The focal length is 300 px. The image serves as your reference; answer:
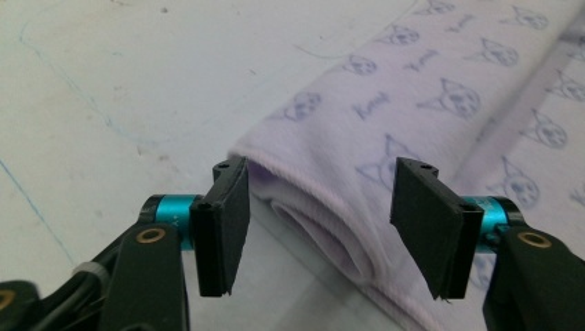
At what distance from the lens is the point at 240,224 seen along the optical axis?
0.089 meters

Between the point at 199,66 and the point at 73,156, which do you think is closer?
the point at 73,156

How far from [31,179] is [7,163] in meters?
0.019

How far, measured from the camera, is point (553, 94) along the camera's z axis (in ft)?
0.699

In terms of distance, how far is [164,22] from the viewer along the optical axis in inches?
9.05

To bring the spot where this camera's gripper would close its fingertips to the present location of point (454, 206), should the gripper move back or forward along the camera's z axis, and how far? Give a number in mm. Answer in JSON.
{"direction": "back", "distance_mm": 41}

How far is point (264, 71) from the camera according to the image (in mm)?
207

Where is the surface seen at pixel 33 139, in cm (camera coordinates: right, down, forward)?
(-14.5, -1.4, 16.6)

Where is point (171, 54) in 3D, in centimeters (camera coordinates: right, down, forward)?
(-8.5, -7.9, 21.0)

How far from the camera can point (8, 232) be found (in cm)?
13.9

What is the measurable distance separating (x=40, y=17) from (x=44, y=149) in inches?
5.17

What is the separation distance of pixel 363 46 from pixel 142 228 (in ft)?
0.660

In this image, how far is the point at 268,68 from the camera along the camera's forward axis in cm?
20.8

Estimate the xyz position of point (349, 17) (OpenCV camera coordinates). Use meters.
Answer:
(0.047, -0.124, 0.248)

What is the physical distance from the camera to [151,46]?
21.4cm

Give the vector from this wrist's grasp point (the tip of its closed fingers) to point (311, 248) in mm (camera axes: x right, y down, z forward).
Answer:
(-1, 32, 30)

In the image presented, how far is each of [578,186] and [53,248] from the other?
0.913 ft

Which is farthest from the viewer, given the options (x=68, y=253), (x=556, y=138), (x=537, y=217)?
(x=556, y=138)

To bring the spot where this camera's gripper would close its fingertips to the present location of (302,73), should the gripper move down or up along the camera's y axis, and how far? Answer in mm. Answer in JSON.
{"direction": "up", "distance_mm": 71}

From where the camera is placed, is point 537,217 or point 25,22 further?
point 25,22

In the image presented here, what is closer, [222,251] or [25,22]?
[222,251]

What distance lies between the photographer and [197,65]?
0.675 ft

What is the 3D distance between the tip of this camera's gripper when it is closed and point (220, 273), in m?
0.052

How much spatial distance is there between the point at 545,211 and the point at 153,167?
0.703ft

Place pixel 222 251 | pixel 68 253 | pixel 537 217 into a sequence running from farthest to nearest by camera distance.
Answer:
pixel 537 217 → pixel 68 253 → pixel 222 251

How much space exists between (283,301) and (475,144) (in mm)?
144

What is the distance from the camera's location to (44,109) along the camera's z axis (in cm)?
17.8
